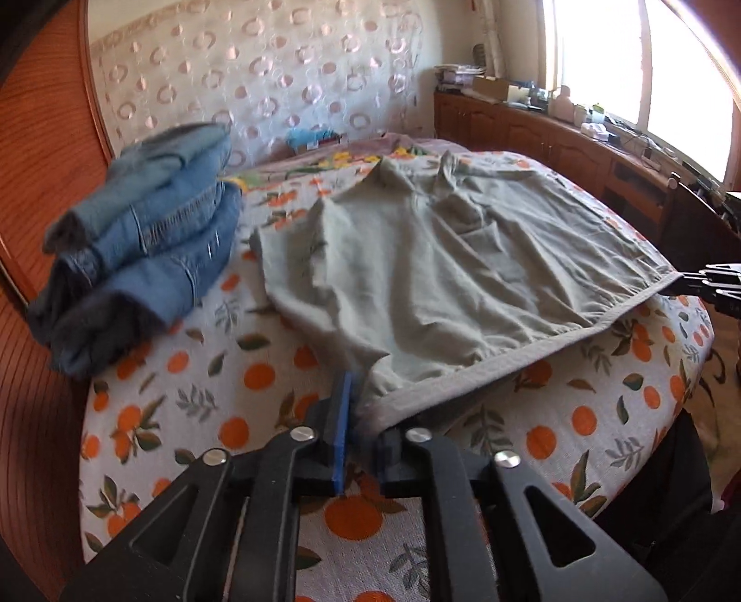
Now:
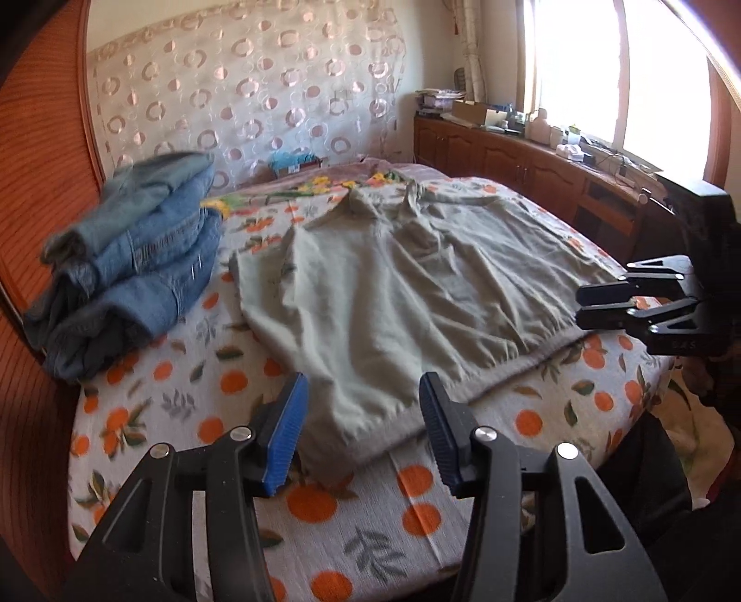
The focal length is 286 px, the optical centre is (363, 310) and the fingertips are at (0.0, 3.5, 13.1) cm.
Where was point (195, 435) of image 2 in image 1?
[216, 437]
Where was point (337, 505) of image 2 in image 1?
[383, 519]
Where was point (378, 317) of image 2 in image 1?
[425, 296]
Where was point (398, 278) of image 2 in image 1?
[442, 254]
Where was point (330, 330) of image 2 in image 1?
[371, 311]
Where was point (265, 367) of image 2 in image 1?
[296, 358]
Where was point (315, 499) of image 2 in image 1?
[358, 513]
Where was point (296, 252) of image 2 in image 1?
[326, 227]
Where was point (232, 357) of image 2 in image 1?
[257, 346]
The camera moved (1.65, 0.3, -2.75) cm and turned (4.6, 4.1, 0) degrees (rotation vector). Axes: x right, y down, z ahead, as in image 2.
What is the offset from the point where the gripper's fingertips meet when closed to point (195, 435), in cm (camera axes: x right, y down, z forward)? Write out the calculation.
In image 1: (216, 437)
Lens distortion: too large to triangulate
Estimated depth ~ 15.9 cm
Right of the camera ~ -11.6 cm
Down from the camera ~ 8.7 cm
Offset = (right, down, depth) - fingertips = (-11.6, 8.7, 15.9) - (0.0, 3.5, 13.1) = (-11.6, 5.2, 2.8) cm
Between the fingers? no
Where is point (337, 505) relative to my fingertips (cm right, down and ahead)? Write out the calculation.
In image 1: (383, 519)
Lens distortion: too large to triangulate
Estimated depth ~ 13.2 cm
Right of the camera ~ -1.5 cm
Down from the camera ~ 10.9 cm
Offset = (right, down, depth) - fingertips = (-1.5, 10.9, 13.2) - (0.0, 3.5, 13.1) = (-1.5, 7.4, 0.1) cm
Between the fingers? no
